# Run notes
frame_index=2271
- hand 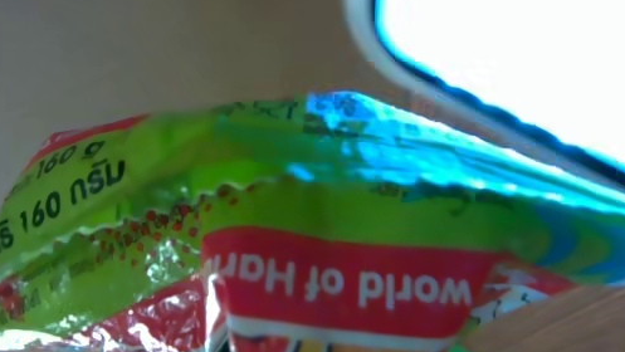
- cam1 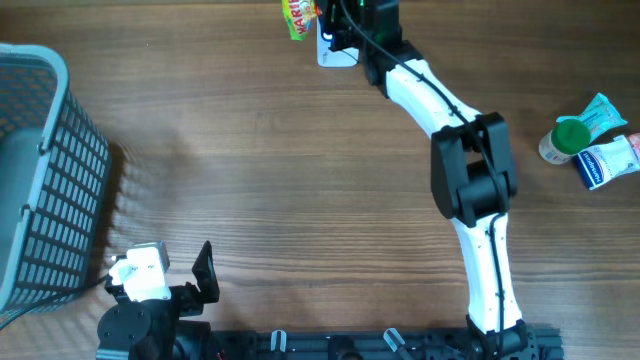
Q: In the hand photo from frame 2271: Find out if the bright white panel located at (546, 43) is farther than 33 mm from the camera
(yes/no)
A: yes
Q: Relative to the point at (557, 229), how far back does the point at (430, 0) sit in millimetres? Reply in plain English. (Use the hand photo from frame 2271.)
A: About 30 mm.
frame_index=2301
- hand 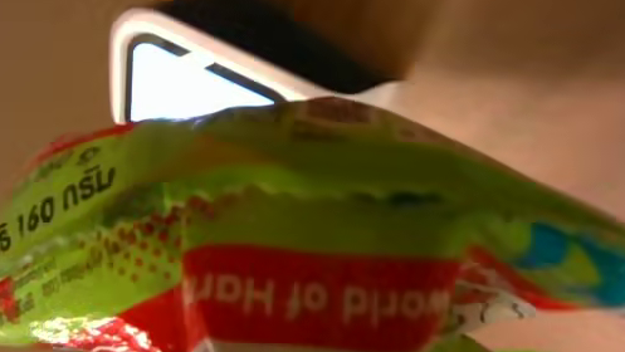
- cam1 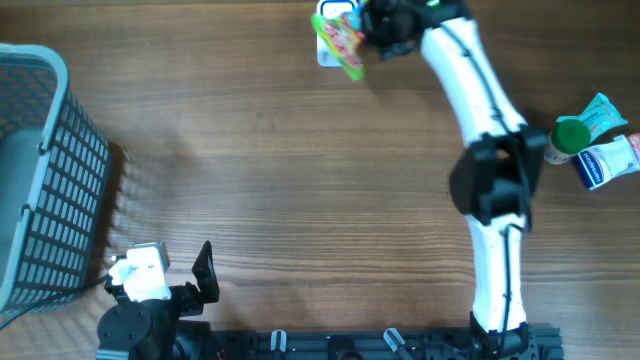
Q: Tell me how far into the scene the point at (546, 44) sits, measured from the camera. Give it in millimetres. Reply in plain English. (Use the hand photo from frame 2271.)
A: I'd estimate 82 mm.
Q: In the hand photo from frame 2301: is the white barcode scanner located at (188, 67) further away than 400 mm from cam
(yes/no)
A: no
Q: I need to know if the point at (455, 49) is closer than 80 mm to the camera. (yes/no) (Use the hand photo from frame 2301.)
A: no
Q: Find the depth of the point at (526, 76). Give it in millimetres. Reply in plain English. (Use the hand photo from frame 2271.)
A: I'd estimate 90 mm.
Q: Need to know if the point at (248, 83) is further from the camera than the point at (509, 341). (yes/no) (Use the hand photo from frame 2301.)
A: no
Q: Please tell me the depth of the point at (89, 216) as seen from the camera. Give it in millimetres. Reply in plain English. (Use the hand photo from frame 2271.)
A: Estimated at 73 mm.
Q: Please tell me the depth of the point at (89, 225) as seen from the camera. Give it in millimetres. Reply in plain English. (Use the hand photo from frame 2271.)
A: That's 73 mm.
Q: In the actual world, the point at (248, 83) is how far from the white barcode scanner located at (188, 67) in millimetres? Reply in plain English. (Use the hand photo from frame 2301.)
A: ~29 mm
